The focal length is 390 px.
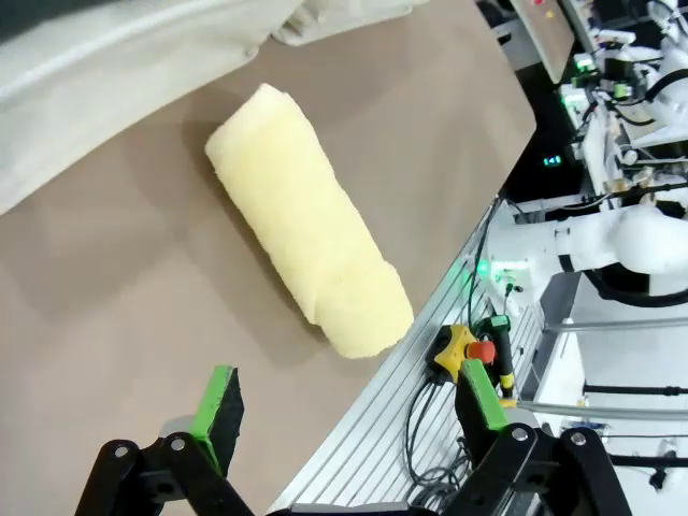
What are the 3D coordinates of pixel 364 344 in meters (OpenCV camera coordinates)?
(0.017, 0.063, 0.303)

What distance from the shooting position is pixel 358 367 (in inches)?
14.53

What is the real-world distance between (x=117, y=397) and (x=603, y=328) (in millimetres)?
1086

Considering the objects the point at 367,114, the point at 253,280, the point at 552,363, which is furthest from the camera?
the point at 552,363

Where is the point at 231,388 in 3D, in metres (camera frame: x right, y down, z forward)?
(-0.039, 0.044, 0.128)

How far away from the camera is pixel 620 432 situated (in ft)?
4.781

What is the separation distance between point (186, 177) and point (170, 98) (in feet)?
0.217

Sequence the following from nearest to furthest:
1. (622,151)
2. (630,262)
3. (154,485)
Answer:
(154,485), (630,262), (622,151)

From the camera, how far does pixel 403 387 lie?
62.1 centimetres

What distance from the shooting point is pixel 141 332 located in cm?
24.6

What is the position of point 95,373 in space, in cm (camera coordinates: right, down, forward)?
(-16.9, 7.4, 22.1)

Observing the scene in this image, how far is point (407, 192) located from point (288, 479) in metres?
0.327

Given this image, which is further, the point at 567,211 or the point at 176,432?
the point at 567,211

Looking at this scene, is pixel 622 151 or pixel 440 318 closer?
pixel 440 318

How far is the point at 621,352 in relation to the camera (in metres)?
1.977

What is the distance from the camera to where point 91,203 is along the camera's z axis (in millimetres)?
229

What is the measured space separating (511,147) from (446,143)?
0.222 metres

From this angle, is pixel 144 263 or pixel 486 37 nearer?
pixel 144 263

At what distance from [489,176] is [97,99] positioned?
1.785ft

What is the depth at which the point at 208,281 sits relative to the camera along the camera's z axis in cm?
28.3

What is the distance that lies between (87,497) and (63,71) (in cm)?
15.9

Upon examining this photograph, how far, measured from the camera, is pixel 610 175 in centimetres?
176.2

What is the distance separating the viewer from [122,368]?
0.234 meters
